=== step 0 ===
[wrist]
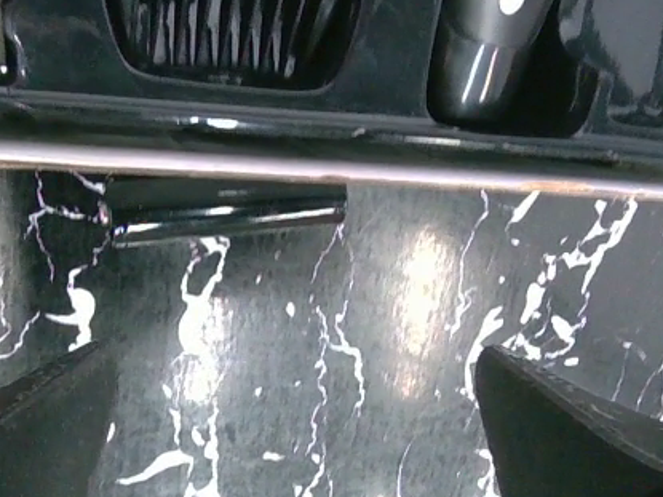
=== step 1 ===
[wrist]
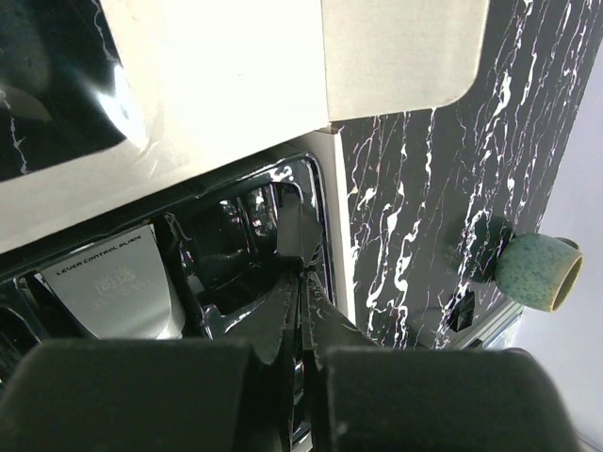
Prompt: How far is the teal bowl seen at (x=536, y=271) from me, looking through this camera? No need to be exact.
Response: 49 cm.

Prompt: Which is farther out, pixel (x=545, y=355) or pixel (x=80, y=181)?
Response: Pixel (x=545, y=355).

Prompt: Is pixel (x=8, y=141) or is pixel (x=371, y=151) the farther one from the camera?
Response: Pixel (x=371, y=151).

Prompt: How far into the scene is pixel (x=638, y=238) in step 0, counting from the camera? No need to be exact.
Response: 24 cm.

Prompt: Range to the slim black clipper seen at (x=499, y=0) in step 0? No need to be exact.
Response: 15 cm.

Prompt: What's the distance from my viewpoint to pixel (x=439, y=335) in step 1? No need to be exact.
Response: 50 cm.

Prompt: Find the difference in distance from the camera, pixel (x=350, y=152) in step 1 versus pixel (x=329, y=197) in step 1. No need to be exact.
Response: 8 cm.

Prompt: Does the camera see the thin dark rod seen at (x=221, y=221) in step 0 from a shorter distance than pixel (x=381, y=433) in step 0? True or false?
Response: True.

